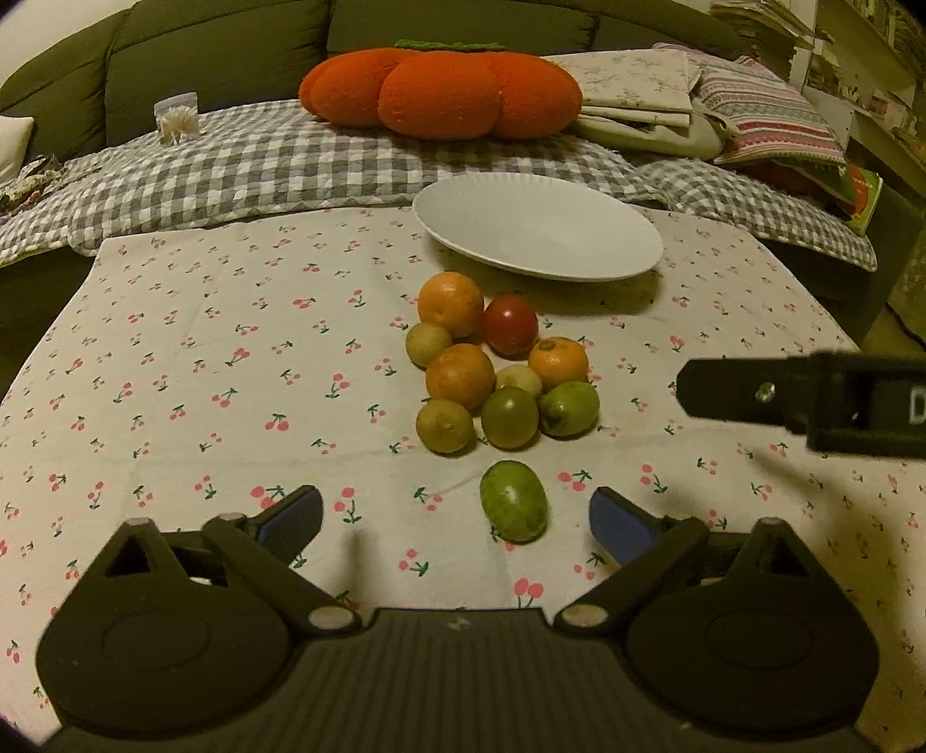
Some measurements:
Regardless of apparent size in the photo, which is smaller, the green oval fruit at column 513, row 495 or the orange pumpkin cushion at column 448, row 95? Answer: green oval fruit
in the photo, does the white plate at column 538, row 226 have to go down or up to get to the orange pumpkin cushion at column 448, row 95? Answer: up
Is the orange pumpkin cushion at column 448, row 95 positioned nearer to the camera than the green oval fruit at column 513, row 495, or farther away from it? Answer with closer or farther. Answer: farther
